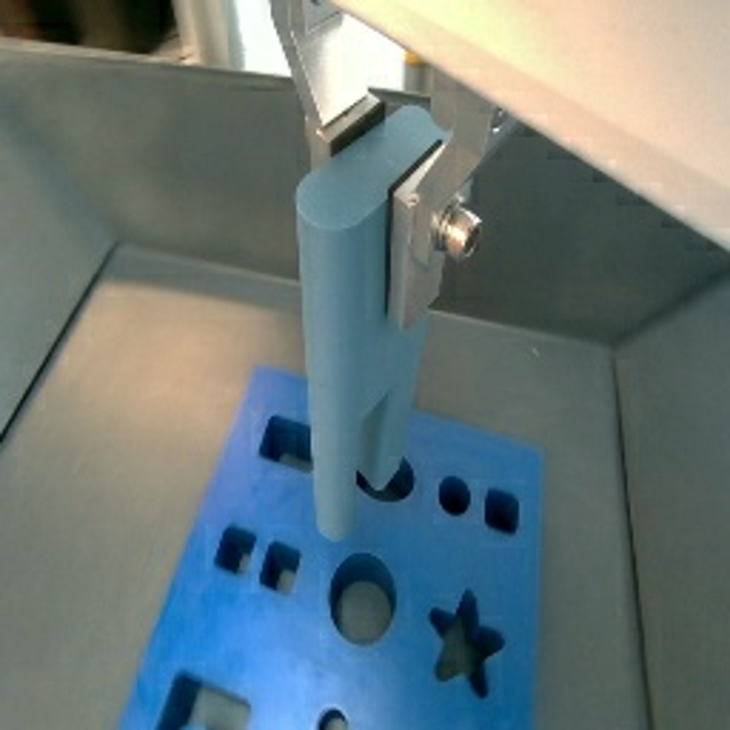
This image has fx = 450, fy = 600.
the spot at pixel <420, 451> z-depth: 0.327 m
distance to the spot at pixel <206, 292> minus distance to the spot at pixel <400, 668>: 0.202 m
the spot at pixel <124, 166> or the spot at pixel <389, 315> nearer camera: the spot at pixel <389, 315>
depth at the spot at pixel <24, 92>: 0.411 m
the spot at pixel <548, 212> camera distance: 0.376 m
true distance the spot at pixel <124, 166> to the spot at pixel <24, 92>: 0.094 m
